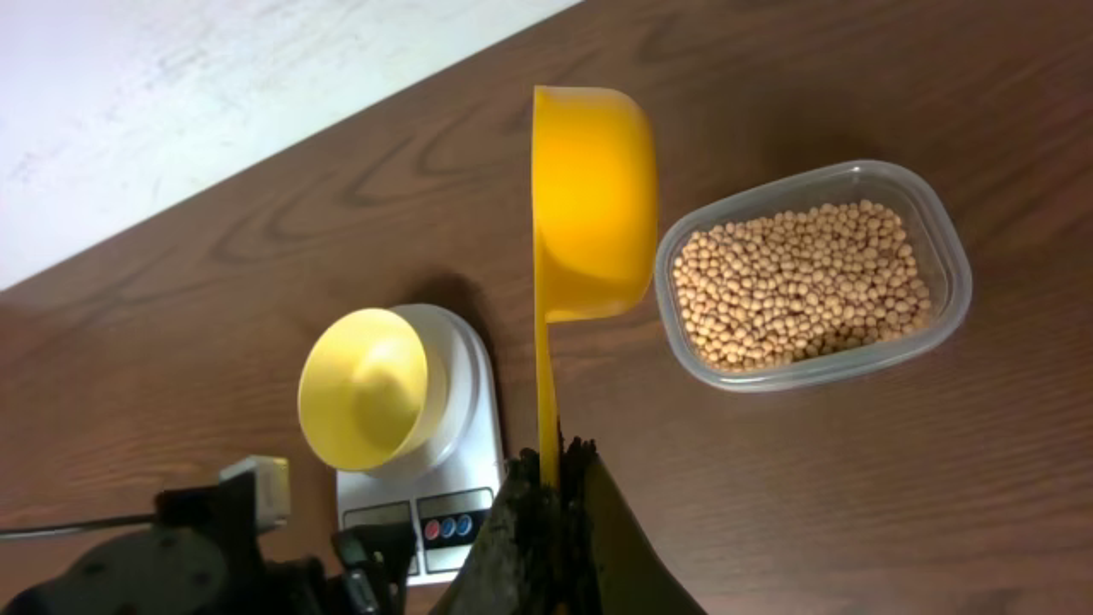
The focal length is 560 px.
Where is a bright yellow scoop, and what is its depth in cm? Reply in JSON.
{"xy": [598, 216], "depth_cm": 10.7}
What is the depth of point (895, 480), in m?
0.332
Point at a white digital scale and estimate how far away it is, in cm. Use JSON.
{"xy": [434, 487], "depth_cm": 42.8}
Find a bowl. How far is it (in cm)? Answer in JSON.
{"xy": [875, 180], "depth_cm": 31.8}
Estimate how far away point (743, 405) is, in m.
0.377
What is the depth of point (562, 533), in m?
0.074
